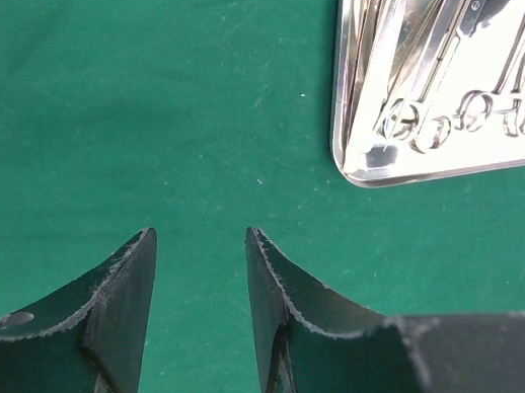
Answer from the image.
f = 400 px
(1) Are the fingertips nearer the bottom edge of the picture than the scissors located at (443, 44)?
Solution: Yes.
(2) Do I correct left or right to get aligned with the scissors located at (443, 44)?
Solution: Right.
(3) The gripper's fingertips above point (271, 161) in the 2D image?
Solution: No.
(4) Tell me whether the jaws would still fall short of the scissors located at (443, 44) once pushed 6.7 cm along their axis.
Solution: yes
